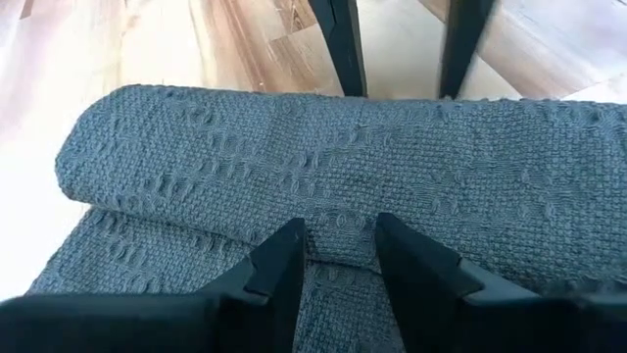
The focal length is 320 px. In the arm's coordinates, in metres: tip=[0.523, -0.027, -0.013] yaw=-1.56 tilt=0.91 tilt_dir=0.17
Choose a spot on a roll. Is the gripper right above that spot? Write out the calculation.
Roll: at (337, 221)
Spot straight below the gripper: (345, 234)
Error right in the image ≈ -0.001 m
Error up in the image ≈ 0.001 m
Image right, in the arm's axes = (cos(yaw), sin(yaw)) = (cos(-1.56), sin(-1.56)) = (0.011, -1.000)
Image up, in the arm's axes = (-sin(yaw), cos(yaw)) = (1.000, 0.011)
Move = error right × image right + error up × image up = -0.001 × (0.011, -1.000) + 0.001 × (1.000, 0.011) = (0.001, 0.001) m
Target = tip + move = (0.523, -0.027) + (0.001, 0.001) = (0.524, -0.026) m
Distance to move = √(0.001² + 0.001²) = 0.001 m
Lined up (within 0.02 m)? 0.001 < 0.02, so yes
